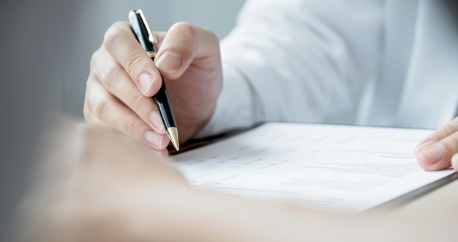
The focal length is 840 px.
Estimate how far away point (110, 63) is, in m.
0.74
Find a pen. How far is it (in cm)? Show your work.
Location: (151, 52)
Endpoints: (136, 11), (177, 150)
Span in pixels = √((177 − 136)² + (150 − 11)²) = 145 px
Real span ≈ 12.8 cm
Distance = focal length × real span ÷ span in pixels = 840 × 12.8 ÷ 145 = 74.2 cm
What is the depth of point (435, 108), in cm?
95.9
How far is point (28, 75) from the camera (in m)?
0.41
